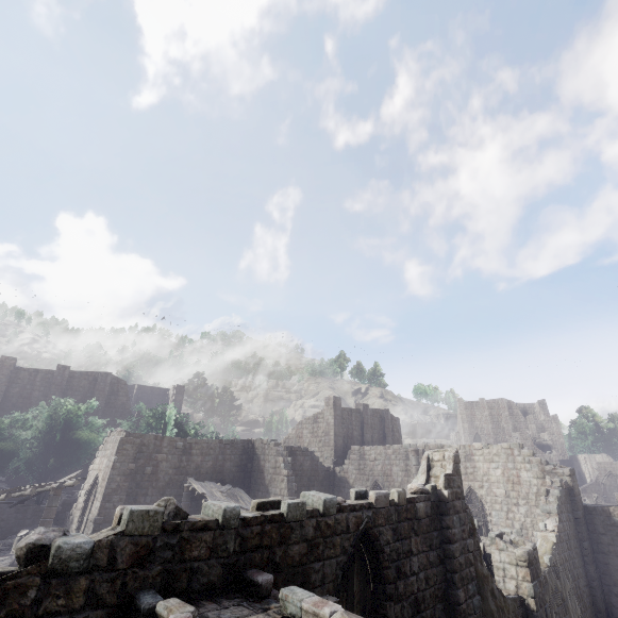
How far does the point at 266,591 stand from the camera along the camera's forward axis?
18.7ft

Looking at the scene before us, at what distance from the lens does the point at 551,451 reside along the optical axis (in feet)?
219

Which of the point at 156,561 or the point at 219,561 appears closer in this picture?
the point at 156,561

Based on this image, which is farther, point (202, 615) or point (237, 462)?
point (237, 462)

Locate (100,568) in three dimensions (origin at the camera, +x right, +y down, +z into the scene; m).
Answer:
(-2.88, 3.64, 4.90)

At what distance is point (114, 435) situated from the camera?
79.2 feet

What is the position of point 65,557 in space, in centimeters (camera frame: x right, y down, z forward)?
(-321, 333, 468)

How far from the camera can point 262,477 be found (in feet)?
87.0

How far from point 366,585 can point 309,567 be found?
7.96 feet

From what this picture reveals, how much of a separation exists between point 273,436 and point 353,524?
3029 inches

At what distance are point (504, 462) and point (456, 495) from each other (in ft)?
50.0

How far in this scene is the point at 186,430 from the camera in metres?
38.7

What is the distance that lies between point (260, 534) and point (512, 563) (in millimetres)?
12635

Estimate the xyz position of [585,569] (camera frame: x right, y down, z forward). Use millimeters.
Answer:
(15136, 14311, 18305)

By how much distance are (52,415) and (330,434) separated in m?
25.6

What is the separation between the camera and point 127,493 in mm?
22023

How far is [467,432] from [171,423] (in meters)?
69.8

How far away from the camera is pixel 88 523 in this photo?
68.6ft

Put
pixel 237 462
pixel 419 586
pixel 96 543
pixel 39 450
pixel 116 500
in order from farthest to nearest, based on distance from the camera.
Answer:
1. pixel 39 450
2. pixel 237 462
3. pixel 116 500
4. pixel 419 586
5. pixel 96 543

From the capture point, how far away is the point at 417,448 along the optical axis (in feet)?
89.5

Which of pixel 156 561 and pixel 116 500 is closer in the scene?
pixel 156 561

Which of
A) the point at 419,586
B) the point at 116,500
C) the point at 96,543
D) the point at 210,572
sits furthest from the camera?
the point at 116,500

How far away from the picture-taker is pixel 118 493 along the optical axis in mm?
21462
